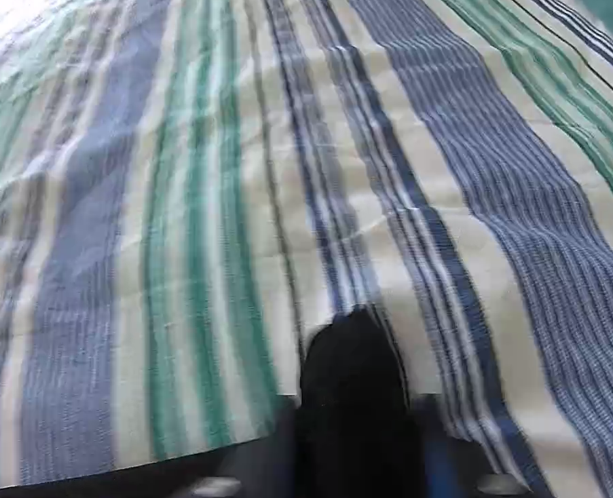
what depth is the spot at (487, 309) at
125mm
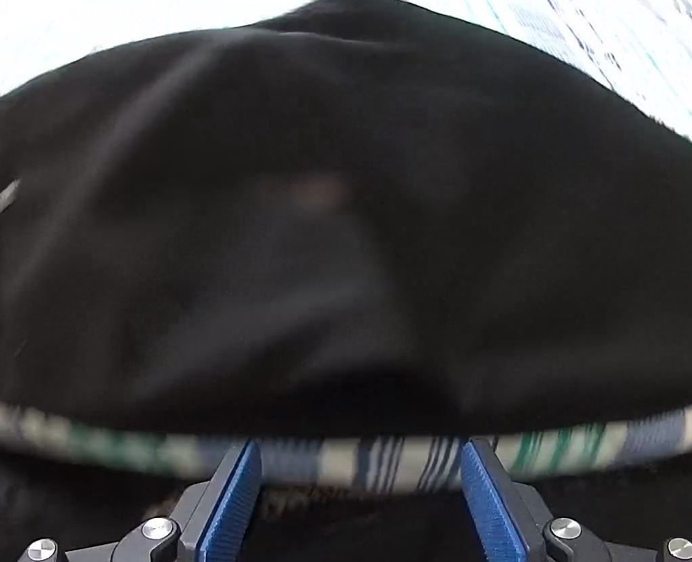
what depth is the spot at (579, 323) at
131mm
